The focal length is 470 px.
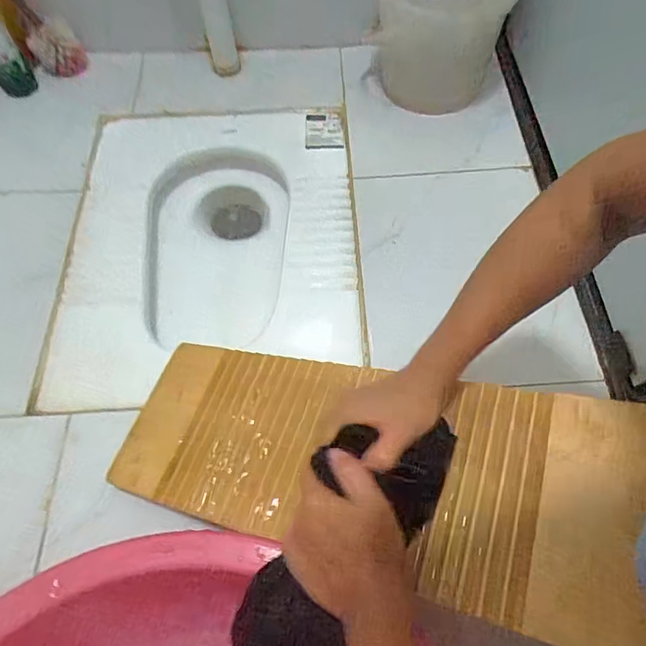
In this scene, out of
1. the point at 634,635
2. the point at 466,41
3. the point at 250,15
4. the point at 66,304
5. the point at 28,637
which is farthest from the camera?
the point at 250,15

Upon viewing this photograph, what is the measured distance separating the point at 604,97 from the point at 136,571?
4.252 ft

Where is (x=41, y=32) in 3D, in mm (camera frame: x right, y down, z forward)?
(-536, -552, 944)

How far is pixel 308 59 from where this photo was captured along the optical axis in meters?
1.098

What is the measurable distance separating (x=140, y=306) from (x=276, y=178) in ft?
1.171

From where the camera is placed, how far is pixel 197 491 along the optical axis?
518mm

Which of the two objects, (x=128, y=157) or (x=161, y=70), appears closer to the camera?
(x=128, y=157)

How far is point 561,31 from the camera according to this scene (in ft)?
2.977

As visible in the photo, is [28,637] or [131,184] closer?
[28,637]

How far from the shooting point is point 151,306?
778mm

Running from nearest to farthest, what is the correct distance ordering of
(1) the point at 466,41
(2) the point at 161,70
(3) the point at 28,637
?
(3) the point at 28,637, (1) the point at 466,41, (2) the point at 161,70

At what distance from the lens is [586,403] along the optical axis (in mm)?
397

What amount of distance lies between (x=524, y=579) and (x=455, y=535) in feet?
0.191

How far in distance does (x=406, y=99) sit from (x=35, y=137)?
2.577 ft

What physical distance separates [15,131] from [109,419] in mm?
720

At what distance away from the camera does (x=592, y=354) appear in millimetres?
609

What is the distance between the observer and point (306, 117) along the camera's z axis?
0.913 meters

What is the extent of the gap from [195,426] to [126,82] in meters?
0.884

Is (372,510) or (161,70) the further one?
(161,70)

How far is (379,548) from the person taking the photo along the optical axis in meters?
0.315

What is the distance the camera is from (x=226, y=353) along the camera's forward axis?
60.0 cm

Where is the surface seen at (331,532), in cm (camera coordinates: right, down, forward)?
(0.6, 14.6, 32.4)

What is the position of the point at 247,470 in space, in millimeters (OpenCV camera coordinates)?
(-82, 161, 512)
